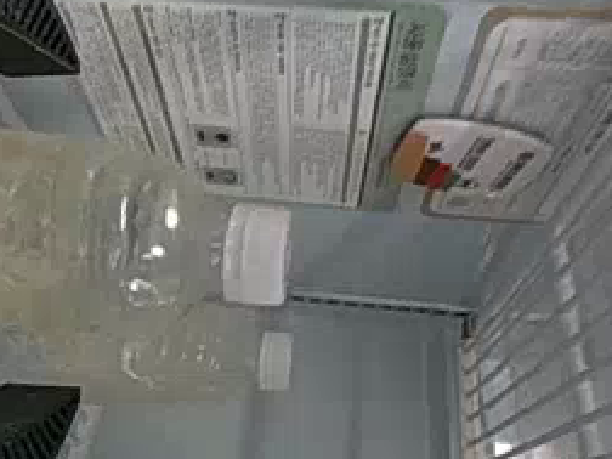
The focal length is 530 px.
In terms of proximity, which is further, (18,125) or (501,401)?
(501,401)

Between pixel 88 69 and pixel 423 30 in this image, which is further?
pixel 88 69

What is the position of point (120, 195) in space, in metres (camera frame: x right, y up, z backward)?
(-0.050, 0.009, -0.138)

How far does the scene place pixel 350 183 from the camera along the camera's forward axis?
294 millimetres

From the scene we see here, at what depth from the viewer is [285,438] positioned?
15.86 inches

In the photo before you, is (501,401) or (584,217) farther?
(501,401)

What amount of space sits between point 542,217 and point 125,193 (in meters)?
0.23

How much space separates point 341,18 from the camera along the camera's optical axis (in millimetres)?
204

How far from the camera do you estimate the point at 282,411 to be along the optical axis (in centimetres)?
41.3

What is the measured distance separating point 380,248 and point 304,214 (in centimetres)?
6.0

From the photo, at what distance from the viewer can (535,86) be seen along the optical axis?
22.5 cm

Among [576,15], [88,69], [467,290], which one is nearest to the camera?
[576,15]

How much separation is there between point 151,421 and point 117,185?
31.8 centimetres

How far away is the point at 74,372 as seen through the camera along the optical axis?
262 mm

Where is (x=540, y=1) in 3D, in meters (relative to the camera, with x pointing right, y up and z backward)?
(0.083, 0.081, -0.191)

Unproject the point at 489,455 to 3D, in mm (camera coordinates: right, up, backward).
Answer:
(115, -143, -341)

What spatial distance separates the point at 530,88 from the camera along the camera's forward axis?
22.6 centimetres

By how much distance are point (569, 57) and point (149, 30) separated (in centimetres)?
16.9

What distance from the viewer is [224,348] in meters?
0.27

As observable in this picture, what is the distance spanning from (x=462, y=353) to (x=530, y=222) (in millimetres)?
143

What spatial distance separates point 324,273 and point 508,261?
124 millimetres

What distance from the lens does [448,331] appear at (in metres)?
0.43

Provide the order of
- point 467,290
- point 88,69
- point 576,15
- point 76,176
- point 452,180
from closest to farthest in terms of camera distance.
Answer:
point 76,176 < point 576,15 < point 88,69 < point 452,180 < point 467,290
